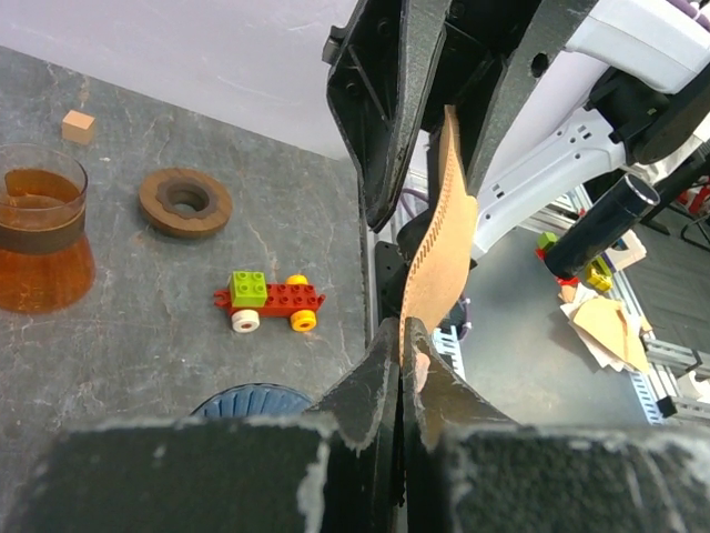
How much is the distance from the filter @ x=440, y=244 to pixel x=557, y=49?
A) 3.2 cm
B) 9.4 cm
C) 5.5 cm
-> B)
the camera and the filter @ x=440, y=244 less than 9 cm apart?
A) No
B) Yes
-> A)
What's the depth of pixel x=493, y=311 in this frame?
A) 118.8 cm
B) 70.7 cm
-> B)
If you measured from the camera, how much farther would pixel x=575, y=340 be than pixel x=262, y=353?
A) 2.4 cm
B) 22.6 cm
C) 10.7 cm
D) 5.0 cm
-> B)
What is the distance between the camera and pixel x=697, y=339?
A) 248.4 cm
B) 372.8 cm
C) 165.4 cm
-> A)
How far would I have to move to get from pixel x=493, y=311 to pixel x=697, y=339 in a straight line?
A) 249.0 cm
B) 518.7 cm
-> A)
